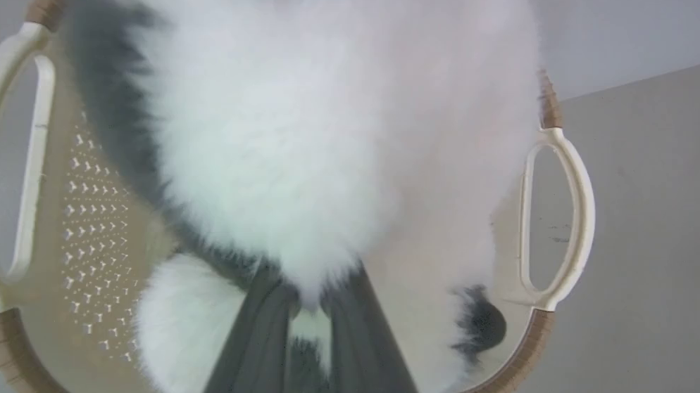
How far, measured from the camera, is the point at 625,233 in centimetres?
49.2

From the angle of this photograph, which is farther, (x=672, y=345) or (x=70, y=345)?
(x=672, y=345)

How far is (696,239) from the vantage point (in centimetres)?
55.5

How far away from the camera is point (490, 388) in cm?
21.9

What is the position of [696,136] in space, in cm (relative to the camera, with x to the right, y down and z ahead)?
(54.8, -9.6, 56.2)

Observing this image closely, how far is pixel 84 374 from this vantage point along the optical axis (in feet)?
0.476

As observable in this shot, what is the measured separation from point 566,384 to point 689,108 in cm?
47.1

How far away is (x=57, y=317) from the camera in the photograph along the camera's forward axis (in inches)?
5.74

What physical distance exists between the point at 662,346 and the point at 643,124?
0.323 m

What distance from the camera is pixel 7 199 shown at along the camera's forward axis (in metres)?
0.250

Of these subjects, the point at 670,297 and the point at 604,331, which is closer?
the point at 604,331

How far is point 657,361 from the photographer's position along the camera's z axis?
505 mm

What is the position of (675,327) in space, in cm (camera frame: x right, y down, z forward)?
(48.0, 19.5, 52.4)

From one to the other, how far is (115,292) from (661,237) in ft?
2.230

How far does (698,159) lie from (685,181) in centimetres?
5.4

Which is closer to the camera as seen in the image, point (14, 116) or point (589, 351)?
point (14, 116)

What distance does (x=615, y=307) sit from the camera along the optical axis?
478mm

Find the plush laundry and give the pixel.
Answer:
(322,127)
